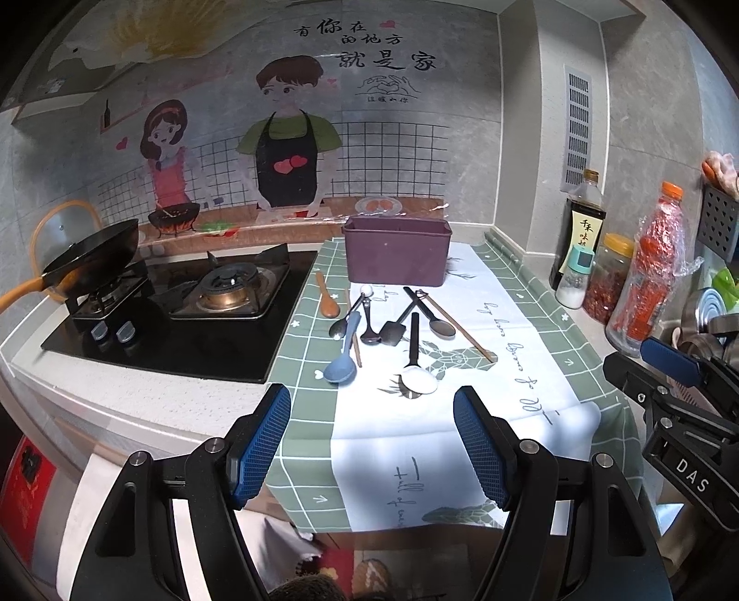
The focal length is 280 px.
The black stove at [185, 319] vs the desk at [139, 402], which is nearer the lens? The desk, by the look of it.
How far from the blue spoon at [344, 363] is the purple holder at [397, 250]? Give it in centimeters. Straight line: 23.4 centimeters.
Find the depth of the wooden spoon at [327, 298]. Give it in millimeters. It's roughly 474 millimeters from the lens.
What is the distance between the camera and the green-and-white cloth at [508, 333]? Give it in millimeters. It's about 399 millimeters away.
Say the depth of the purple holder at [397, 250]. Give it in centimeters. Roughly 48.6 centimeters.
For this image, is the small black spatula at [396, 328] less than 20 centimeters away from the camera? no
